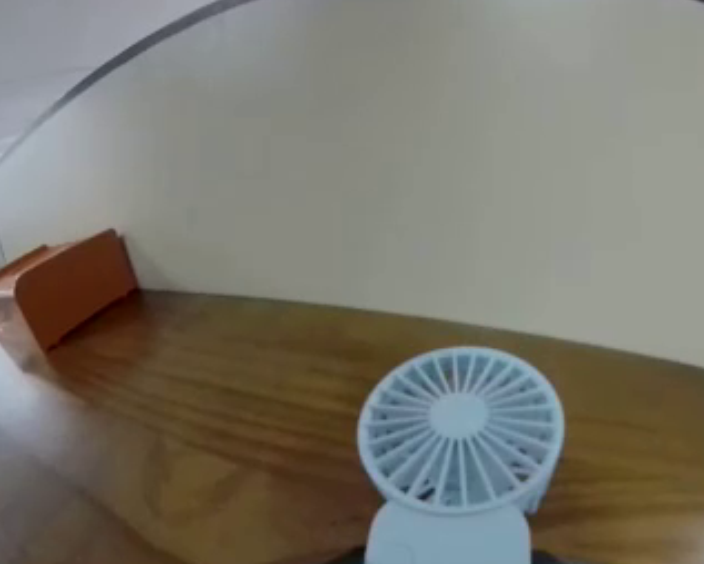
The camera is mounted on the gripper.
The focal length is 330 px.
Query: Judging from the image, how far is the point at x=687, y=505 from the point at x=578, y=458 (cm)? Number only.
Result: 6.2
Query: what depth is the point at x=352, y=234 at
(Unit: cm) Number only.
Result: 27.5
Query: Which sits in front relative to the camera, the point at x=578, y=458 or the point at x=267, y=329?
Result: point at x=578, y=458
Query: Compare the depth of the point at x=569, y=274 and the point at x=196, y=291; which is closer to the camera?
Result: point at x=569, y=274
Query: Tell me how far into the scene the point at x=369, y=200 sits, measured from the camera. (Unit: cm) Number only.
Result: 25.9
